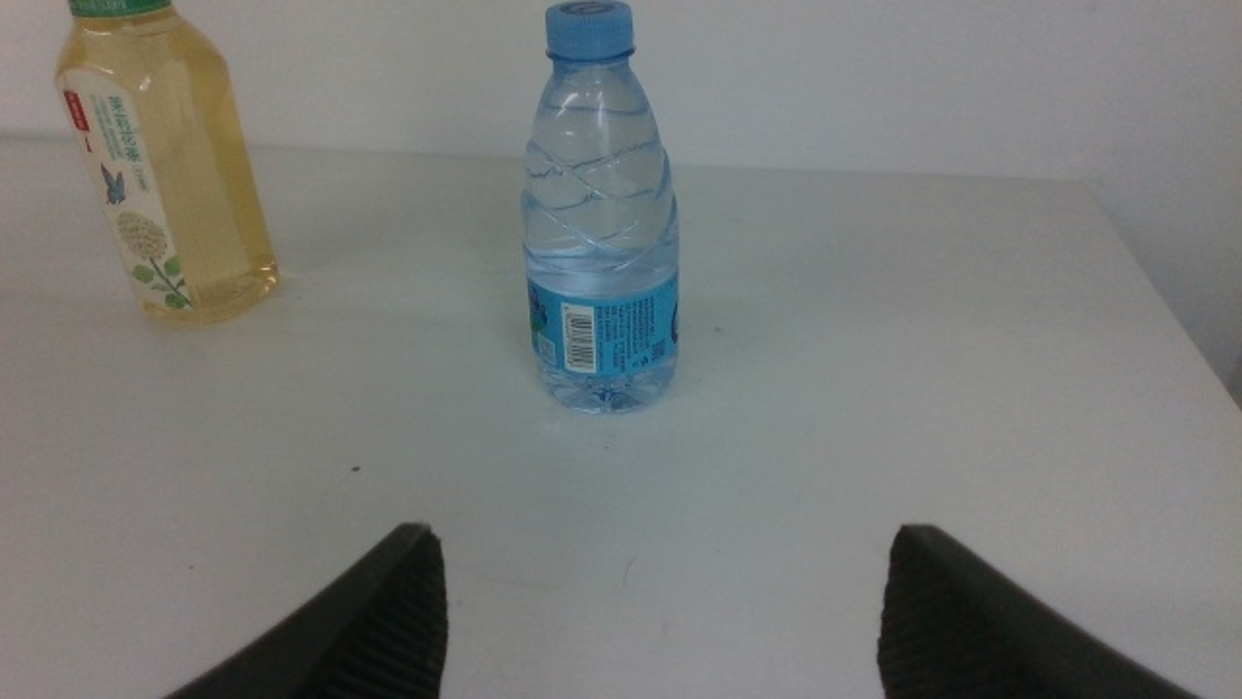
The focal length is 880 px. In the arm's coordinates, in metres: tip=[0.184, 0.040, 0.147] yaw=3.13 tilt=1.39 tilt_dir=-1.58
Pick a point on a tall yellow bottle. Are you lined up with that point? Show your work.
Tall yellow bottle: pixel (165, 177)
Spot straight below the gripper: below the image
Gap right in the image ~ -0.224 m
Gap up in the image ~ 0.310 m
Image right, in the arm's axes = (cos(yaw), sin(yaw)) = (cos(3.13), sin(3.13)) = (-1.000, 0.012)
Image up, in the arm's axes = (-sin(yaw), cos(yaw)) = (-0.012, -1.000)
Move = gap right * image right + gap up * image up = -0.224 * (-1.000, 0.012) + 0.310 * (-0.012, -1.000) = (0.220, -0.313) m
New position = tip + move = (0.184, 0.040) + (0.220, -0.313) = (0.404, -0.273) m
Length of the move = sqrt(0.220**2 + (-0.313)**2) = 0.383 m
Lined up (within 0.02 m)? 0.383 >= 0.02, so no
